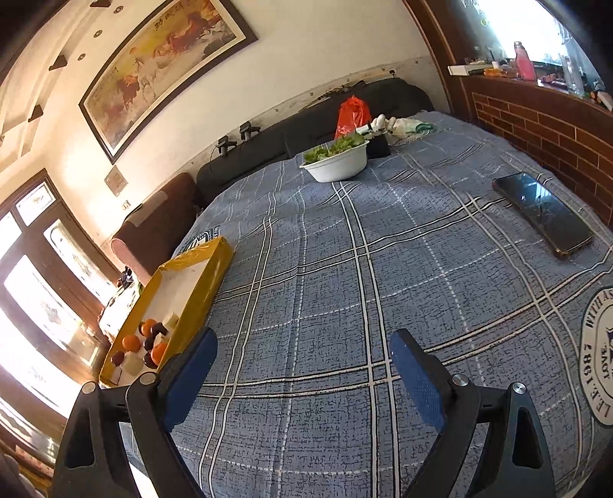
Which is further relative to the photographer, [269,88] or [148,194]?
[148,194]

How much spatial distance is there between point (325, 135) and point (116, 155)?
2.132 m

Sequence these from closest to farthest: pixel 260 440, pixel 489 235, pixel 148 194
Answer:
pixel 260 440 < pixel 489 235 < pixel 148 194

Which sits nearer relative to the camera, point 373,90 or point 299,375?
point 299,375

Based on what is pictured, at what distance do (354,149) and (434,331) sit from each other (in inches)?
13.37

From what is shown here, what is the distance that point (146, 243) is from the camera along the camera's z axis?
131.3cm

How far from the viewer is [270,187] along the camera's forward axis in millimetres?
640

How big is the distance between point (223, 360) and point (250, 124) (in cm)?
183.3

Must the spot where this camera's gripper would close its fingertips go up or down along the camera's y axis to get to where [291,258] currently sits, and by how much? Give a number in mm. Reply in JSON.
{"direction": "up", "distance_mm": 45}

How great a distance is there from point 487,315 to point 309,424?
168mm

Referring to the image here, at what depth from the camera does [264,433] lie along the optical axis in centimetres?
16.1

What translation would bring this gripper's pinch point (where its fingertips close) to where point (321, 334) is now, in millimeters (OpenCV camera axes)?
(17, 31, 91)

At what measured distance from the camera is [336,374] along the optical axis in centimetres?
18.1

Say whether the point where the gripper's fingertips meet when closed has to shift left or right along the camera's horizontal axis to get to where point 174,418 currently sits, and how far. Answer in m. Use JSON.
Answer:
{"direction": "left", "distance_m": 0.044}

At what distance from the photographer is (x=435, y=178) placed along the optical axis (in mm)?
308

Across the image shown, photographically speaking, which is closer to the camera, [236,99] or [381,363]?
[381,363]

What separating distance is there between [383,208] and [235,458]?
356mm

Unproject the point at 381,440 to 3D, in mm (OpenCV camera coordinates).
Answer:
(54, 121, 122)

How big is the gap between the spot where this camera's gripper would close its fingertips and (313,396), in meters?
0.087

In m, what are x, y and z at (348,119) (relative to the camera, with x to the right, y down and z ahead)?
(0.232, -0.735, 1.012)

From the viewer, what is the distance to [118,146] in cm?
160.7

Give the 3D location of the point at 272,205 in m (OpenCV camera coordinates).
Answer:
(-0.069, -0.134, 0.517)

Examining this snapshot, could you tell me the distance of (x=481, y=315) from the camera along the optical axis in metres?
0.148

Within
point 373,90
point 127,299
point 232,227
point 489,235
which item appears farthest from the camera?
point 127,299

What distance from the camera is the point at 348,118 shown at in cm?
101.1

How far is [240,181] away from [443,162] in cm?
70.5

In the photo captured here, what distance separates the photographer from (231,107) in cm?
149.8
